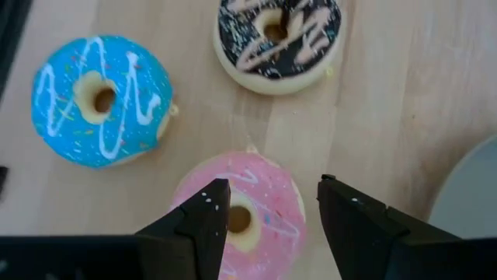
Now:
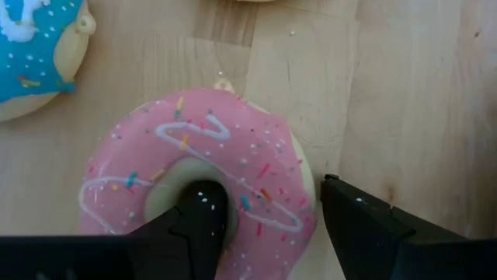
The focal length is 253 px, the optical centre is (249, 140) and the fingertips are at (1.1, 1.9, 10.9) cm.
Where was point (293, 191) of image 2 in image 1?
[294, 213]
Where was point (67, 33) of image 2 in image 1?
[164, 117]
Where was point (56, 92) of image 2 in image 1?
[151, 148]
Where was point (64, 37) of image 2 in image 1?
[163, 119]
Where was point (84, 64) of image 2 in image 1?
[166, 131]
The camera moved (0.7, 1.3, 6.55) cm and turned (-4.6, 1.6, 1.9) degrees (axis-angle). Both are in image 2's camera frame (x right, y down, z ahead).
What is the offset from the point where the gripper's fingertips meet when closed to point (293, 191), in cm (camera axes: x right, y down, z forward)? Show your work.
In image 1: (294, 213)
Lens distortion: small
Corrected for the turn = (294, 213) rotated by (4.6, -1.6, -1.9) degrees = (288, 190)
Parallax in x = 288 - 293 = -5 px, too small to triangulate
Estimated depth ≈ 8.6 cm
Right of the camera = (x - centre x) * depth / focal length = (293 - 249) * 8.6 / 253 = 1.5 cm
Down from the camera = (y - centre y) * depth / focal length = (191 - 140) * 8.6 / 253 = 1.7 cm
From the fingertips = (right, down, depth) - fingertips = (1.5, 1.7, 8.6) - (1.1, 1.9, 10.9) = (0.4, -0.2, -2.3) cm
Between the fingers? yes
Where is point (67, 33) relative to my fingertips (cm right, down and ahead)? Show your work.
In image 1: (164, 117)
Lens distortion: small
Corrected for the turn = (164, 117) rotated by (4.6, -1.6, -1.9) degrees = (154, 99)
Parallax in x = 154 - 67 = 87 px
Pixels from centre = 154 - 249 = -95 px
Depth = (focal length * move right - pixels from centre * move ahead) / parallax = (253 * 0.7 - (-95) * 6.55) / 87 = (177.1 - (-622.25)) / 87 = 799.35 / 87 = 9.2 cm
Right of the camera = (x - centre x) * depth / focal length = (67 - 249) * 9.2 / 253 = -6.6 cm
Down from the camera = (y - centre y) * depth / focal length = (33 - 140) * 9.2 / 253 = -3.9 cm
From the fingertips = (right, down, depth) - fingertips = (-6.6, -3.9, 9.2) - (1.1, 1.9, 10.9) = (-7.7, -5.8, -1.7) cm
Between the fingers? no
